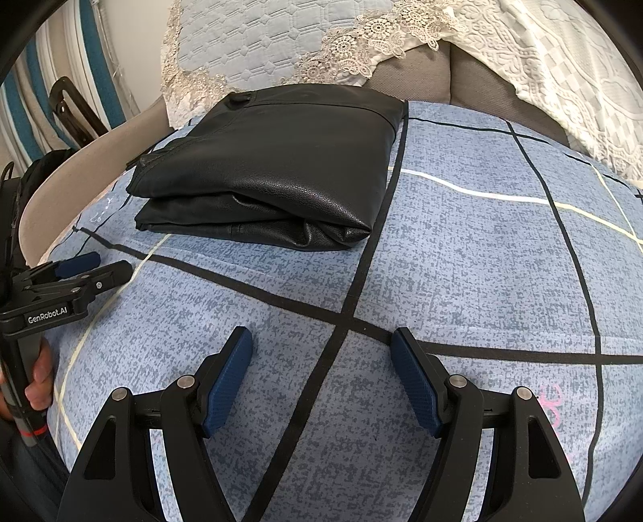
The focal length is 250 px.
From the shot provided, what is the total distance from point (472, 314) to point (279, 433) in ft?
0.377

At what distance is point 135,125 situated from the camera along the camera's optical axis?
46.9 cm

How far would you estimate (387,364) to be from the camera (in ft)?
0.353

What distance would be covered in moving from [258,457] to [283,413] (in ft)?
0.081

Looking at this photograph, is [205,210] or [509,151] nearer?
[205,210]

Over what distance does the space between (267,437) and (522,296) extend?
16.2 centimetres

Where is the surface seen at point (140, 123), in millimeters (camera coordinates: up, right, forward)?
(426, -509, 480)

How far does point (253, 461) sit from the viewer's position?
82 millimetres

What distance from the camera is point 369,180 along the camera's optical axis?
0.506 feet

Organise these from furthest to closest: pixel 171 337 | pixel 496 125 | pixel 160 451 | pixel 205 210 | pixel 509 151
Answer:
pixel 496 125
pixel 509 151
pixel 205 210
pixel 171 337
pixel 160 451

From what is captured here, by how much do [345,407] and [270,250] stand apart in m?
0.104

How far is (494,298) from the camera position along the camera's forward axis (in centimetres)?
12.1

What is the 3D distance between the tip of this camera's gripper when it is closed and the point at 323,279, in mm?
34

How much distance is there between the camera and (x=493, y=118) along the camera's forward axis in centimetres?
25.8

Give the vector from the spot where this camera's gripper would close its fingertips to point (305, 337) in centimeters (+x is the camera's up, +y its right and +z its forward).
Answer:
(0.5, -0.8, -0.9)

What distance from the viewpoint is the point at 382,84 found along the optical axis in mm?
320

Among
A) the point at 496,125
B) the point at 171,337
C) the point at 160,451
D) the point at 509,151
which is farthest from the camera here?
the point at 496,125

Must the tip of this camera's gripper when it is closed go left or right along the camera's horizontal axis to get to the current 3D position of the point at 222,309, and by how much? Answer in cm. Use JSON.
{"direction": "left", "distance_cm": 5.7}

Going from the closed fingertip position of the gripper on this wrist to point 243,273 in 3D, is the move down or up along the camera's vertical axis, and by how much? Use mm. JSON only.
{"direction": "up", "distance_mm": 36}

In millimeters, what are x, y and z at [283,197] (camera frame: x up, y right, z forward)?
(42, -20, 134)

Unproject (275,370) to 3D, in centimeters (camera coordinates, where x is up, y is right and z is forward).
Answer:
(-4.6, -2.1, 11.0)

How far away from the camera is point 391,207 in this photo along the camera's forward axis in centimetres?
17.5

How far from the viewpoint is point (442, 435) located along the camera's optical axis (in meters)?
0.061

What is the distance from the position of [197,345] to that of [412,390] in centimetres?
10.9

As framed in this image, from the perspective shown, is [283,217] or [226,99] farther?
[226,99]

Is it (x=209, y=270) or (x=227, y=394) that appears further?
(x=209, y=270)

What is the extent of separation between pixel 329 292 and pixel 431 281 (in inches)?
2.32
